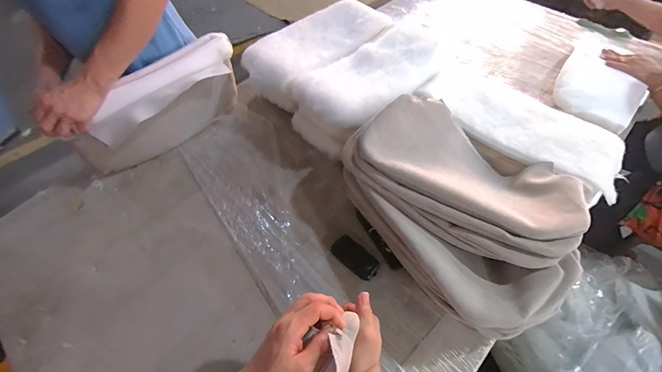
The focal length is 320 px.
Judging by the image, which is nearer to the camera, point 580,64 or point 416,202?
point 416,202

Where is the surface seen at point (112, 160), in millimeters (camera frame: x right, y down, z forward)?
(-550, -64, 795)

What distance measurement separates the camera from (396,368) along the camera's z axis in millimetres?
571

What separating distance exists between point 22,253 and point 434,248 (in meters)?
0.882

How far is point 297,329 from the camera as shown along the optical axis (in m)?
0.393

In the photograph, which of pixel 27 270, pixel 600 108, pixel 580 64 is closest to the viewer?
pixel 27 270

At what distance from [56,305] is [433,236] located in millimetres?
741

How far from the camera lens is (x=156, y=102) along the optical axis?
2.542 ft

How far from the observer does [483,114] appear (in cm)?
78.1

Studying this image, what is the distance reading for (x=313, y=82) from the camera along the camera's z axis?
790mm

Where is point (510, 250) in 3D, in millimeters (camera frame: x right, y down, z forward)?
(306, 110, 539)

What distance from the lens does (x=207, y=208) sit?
0.766 metres

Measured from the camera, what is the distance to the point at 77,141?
0.708m

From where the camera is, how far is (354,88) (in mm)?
766

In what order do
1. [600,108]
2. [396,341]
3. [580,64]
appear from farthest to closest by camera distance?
[580,64] → [600,108] → [396,341]

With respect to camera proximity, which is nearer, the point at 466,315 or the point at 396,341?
the point at 466,315

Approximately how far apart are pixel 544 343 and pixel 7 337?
1.321 m

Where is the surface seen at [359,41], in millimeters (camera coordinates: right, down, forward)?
(86, -429, 939)

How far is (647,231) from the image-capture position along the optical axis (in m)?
1.045

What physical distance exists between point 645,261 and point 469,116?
1.241 metres

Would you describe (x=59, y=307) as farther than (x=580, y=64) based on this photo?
No

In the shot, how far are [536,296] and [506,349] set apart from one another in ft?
2.287
